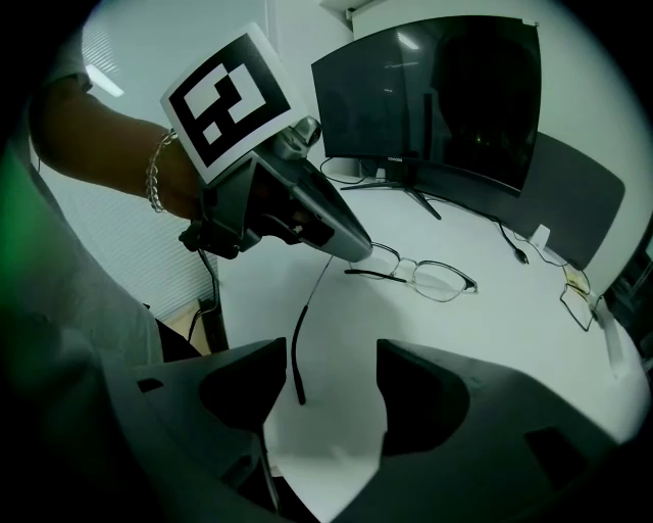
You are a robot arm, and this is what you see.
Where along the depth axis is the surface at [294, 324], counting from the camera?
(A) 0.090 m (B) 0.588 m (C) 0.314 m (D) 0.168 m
D
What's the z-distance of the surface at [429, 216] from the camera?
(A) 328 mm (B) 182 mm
A
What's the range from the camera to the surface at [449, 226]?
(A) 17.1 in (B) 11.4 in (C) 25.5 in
B
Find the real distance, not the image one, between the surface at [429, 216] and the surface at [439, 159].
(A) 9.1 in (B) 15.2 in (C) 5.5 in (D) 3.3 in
C
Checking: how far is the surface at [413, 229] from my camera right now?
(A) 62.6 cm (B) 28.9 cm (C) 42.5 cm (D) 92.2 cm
B
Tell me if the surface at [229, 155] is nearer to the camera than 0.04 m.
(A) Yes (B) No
B
